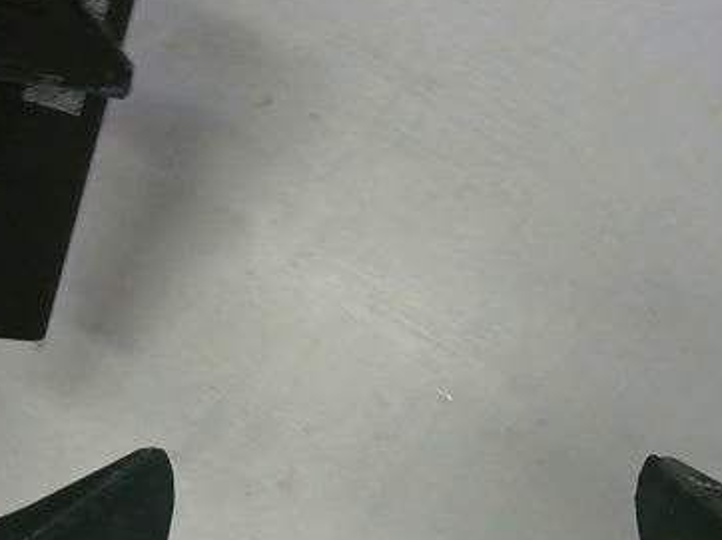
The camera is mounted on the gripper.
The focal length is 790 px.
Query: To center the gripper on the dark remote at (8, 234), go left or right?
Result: Left.
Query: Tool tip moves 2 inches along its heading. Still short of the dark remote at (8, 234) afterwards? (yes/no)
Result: Yes.
